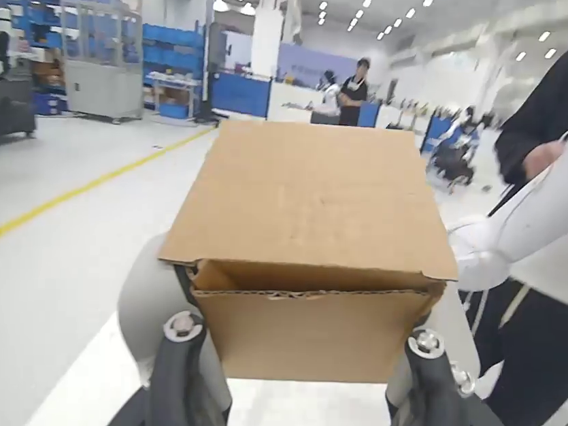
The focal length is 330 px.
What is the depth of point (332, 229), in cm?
9.9
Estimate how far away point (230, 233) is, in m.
0.096
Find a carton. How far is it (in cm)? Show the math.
Location: (311, 225)
Edges: (162, 245), (454, 258)
Span in pixels = sqrt((454 - 162)^2 + (258 - 245)^2) = 292 px
Physical span: about 8.5 cm
Distance = focal length * physical span / span in pixels = 330 * 8.5 / 292 = 9.6 cm
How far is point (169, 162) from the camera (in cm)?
396.5
